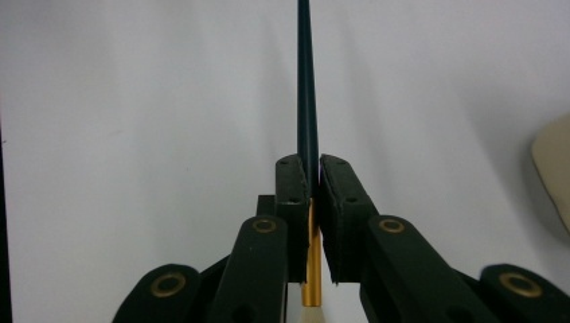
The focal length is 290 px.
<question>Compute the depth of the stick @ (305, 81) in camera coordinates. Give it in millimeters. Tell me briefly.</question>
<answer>Maybe 101 millimetres.</answer>
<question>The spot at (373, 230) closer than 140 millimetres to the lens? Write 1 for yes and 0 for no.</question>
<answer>1</answer>
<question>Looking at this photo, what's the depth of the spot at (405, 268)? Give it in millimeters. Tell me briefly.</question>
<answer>Roughly 55 millimetres from the viewpoint.</answer>
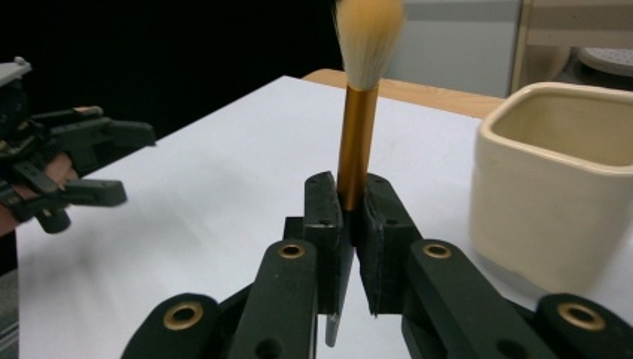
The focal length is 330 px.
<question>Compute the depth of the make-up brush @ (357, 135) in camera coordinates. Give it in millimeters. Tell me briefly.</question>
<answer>Maybe 85 millimetres.</answer>
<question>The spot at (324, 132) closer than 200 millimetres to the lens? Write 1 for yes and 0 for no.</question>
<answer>0</answer>
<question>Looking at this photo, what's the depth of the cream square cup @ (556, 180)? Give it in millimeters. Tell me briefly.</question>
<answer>Roughly 160 millimetres from the viewpoint.</answer>
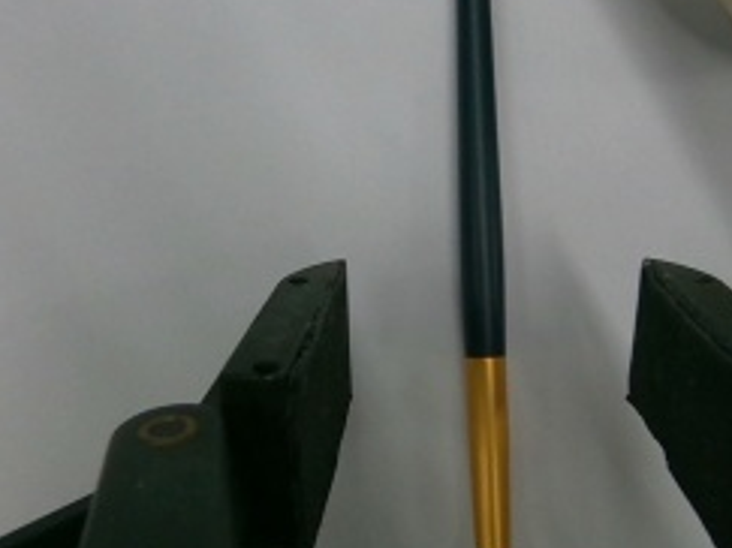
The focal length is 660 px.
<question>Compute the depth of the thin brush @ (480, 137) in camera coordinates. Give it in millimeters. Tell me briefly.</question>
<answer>Maybe 119 millimetres.</answer>
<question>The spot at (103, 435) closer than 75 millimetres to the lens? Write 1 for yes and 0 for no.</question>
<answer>0</answer>
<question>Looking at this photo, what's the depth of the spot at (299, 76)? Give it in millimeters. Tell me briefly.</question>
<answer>Roughly 124 millimetres from the viewpoint.</answer>
